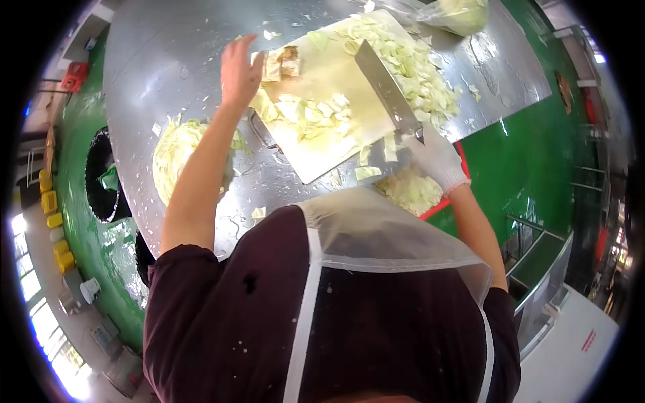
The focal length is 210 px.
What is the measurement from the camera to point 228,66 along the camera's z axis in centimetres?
24.1

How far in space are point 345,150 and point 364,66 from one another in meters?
0.20

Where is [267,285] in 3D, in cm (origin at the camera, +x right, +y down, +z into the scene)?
(-5.1, 6.3, 16.1)

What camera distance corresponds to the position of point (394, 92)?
13.02 inches

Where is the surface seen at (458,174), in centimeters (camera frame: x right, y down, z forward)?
(21.5, -5.8, 28.6)

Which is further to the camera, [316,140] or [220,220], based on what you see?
[220,220]

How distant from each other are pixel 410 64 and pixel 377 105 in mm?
140

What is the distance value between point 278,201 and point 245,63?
296mm

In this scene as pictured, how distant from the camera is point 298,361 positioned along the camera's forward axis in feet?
0.37

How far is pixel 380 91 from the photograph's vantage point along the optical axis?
0.37m

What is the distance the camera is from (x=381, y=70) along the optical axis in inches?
12.52

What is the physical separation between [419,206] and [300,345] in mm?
1012

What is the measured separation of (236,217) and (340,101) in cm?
34.9

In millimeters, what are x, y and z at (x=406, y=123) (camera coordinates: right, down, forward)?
(157, -174, 365)

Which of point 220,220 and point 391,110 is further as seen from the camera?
point 220,220

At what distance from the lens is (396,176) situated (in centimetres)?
96.3

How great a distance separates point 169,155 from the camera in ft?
1.21

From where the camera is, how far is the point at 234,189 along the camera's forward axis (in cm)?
44.2

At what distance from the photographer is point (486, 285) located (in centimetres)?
16.5

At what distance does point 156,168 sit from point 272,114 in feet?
1.05
